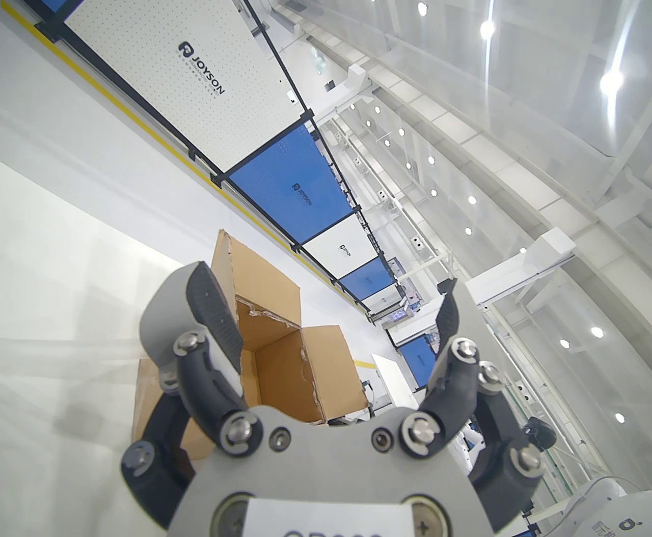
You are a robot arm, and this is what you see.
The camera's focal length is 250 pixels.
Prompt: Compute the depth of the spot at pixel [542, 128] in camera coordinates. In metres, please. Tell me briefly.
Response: Roughly 4.17 m.

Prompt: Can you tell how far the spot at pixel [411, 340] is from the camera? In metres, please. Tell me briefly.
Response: Maybe 6.52 m.

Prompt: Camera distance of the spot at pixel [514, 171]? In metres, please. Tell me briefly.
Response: It's about 4.95 m away.

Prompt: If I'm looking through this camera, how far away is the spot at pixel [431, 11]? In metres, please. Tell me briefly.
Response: The depth is 4.54 m.

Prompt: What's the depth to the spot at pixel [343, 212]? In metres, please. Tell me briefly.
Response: Roughly 3.49 m.

